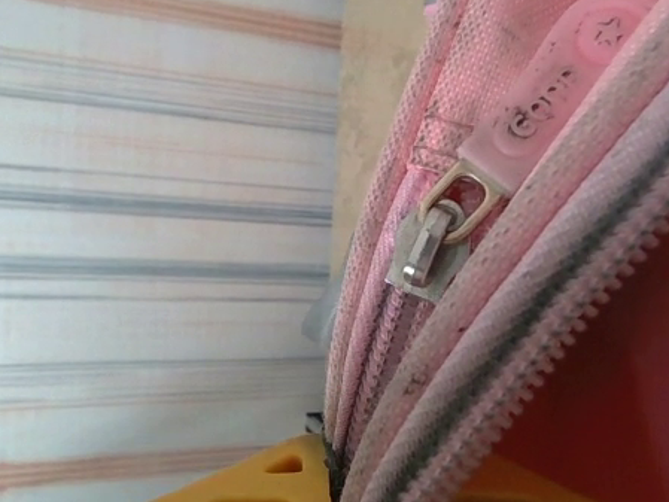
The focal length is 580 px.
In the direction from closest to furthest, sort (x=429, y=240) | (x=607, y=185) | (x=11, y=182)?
1. (x=607, y=185)
2. (x=429, y=240)
3. (x=11, y=182)

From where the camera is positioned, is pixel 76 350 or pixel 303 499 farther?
pixel 76 350

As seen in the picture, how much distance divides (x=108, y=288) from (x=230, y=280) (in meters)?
0.136

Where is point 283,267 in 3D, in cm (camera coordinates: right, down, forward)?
(-6.2, 2.0, 73.1)

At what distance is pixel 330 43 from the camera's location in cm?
72.7

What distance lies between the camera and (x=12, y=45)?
629mm

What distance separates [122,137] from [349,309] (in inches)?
25.16

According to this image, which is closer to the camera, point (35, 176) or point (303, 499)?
point (303, 499)

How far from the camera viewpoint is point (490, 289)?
66 mm

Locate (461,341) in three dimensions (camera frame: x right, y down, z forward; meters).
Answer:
(0.014, 0.010, 0.065)

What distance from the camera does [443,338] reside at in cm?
6.8

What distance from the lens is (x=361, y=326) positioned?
85 millimetres

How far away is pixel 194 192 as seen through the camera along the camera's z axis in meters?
0.693

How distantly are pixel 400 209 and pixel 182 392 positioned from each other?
26.39 inches

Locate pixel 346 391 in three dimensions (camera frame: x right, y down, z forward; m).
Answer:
(0.002, 0.020, 0.085)

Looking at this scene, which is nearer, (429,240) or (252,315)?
(429,240)

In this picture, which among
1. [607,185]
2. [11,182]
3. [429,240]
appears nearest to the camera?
[607,185]

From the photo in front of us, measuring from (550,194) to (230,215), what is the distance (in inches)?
26.04

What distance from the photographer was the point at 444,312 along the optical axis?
0.069 meters

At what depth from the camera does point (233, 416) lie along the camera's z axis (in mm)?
726

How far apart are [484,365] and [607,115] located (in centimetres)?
3.1

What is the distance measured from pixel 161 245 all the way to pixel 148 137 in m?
0.123

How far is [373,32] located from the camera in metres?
0.577
